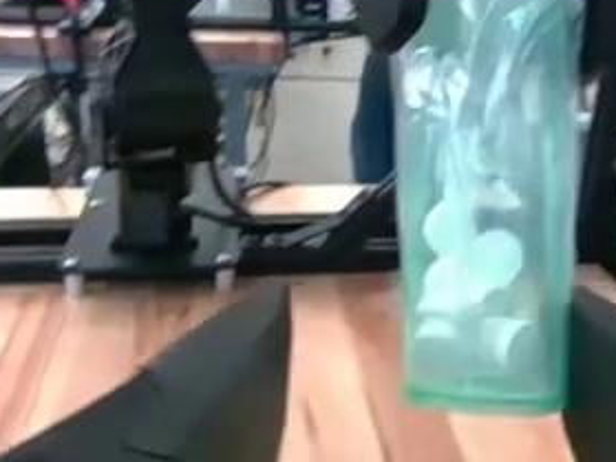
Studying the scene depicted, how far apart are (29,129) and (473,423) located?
5.910 ft

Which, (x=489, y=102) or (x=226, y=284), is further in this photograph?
(x=226, y=284)

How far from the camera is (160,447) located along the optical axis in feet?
0.201

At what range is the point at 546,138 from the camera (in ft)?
0.309

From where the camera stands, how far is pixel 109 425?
0.214 ft

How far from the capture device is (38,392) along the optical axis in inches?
16.75

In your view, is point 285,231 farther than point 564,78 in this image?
Yes

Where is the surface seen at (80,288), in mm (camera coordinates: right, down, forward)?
(-159, 40, 523)

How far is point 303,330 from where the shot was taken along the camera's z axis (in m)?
0.489

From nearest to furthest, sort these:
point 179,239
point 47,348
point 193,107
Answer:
point 47,348, point 193,107, point 179,239

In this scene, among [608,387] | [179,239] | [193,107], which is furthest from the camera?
[179,239]

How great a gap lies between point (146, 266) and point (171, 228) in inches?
1.30

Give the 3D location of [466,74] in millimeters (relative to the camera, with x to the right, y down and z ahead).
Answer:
(22, -22, 96)

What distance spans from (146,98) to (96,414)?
43.8 centimetres

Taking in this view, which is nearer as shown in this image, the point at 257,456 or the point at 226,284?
the point at 257,456

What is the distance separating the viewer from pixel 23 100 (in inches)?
74.89

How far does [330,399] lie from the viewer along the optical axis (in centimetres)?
42.4

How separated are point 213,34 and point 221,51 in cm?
7.7

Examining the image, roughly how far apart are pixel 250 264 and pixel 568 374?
456 millimetres

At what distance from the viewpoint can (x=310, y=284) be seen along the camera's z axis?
21.52 inches

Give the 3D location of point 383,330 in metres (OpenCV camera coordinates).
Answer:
(0.052, 0.067, 0.491)

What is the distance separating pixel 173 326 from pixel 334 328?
10.7 centimetres

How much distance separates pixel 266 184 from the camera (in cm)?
67.1
